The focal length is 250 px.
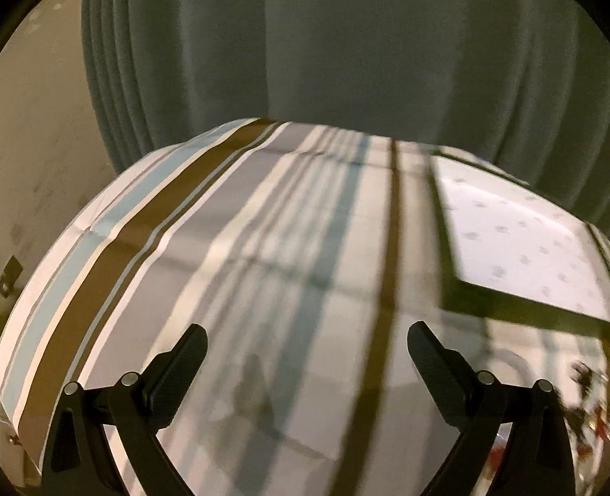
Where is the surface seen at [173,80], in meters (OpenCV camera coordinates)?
(-0.390, -0.500, 0.528)

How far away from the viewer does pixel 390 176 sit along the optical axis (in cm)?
28.1

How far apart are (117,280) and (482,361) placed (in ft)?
1.002

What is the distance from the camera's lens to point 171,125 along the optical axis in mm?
642

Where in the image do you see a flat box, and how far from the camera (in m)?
[518, 245], 0.208 m

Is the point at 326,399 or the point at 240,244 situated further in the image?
the point at 240,244

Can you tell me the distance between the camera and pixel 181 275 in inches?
7.09

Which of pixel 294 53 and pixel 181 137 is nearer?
pixel 294 53

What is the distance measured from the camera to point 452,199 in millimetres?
255

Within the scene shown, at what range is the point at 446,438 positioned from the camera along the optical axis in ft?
0.326

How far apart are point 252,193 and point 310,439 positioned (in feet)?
0.736

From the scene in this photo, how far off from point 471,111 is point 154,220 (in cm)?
70.3

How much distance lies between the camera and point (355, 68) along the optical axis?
19.02 inches

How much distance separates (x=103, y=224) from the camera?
221 mm

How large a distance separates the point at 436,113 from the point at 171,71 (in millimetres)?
747

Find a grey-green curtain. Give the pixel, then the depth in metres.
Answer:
(345,60), 0.473 metres

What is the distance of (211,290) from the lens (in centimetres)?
17.2

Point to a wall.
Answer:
(26,149)

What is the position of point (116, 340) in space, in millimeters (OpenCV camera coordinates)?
(-143, 68, 136)
